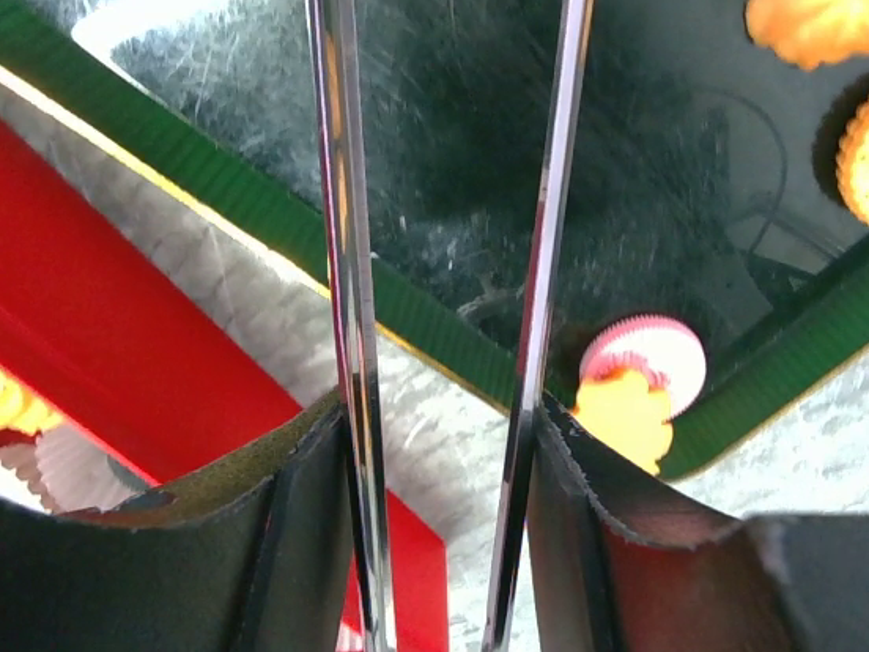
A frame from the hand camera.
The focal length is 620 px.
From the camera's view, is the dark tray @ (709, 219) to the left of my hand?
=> no
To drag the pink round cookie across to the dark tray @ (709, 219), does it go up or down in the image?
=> up
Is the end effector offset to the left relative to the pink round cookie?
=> yes
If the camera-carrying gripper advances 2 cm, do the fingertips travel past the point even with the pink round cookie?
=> no
